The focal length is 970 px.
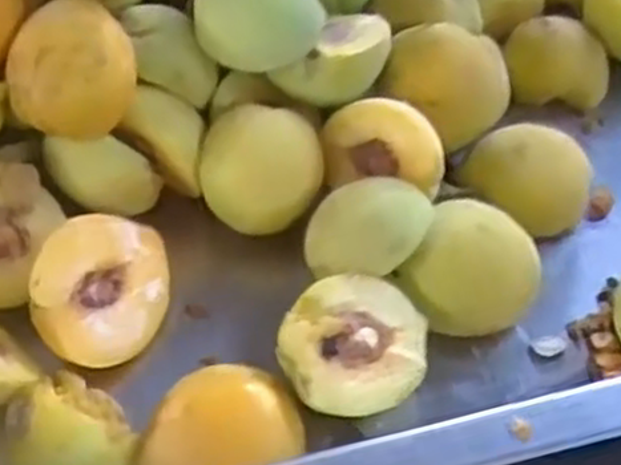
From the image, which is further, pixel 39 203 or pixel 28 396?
pixel 39 203

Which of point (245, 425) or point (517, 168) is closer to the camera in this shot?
point (245, 425)

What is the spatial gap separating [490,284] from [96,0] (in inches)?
8.40

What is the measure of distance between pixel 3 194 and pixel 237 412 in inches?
5.83

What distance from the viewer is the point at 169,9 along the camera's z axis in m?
0.446

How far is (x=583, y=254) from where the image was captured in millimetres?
458

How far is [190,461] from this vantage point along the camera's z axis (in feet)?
1.220

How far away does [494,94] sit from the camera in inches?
19.15

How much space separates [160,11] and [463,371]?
0.211 meters

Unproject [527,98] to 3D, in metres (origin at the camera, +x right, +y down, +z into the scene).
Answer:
(0.113, -0.070, 0.522)

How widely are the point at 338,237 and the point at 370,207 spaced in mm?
19

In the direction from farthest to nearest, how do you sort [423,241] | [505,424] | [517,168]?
[517,168]
[423,241]
[505,424]

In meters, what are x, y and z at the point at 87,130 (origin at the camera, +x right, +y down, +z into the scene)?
(-0.098, -0.044, 0.421)

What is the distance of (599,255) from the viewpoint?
456 millimetres

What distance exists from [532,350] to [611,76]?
6.95 inches

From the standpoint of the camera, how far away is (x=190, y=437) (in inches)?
14.70

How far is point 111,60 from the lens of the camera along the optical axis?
412 millimetres

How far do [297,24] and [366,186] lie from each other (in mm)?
80

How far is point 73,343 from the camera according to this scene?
15.79 inches

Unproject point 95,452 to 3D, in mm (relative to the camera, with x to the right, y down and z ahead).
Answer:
(-83, 85, 369)

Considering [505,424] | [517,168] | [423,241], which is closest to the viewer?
[505,424]

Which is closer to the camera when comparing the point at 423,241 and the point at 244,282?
the point at 423,241

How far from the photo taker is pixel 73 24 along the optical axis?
41.2cm
